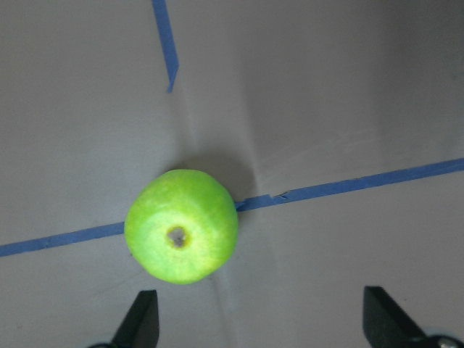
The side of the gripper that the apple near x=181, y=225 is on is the left.
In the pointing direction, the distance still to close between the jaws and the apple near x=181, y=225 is 5.4 centimetres.
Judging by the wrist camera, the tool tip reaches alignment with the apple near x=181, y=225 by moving up.
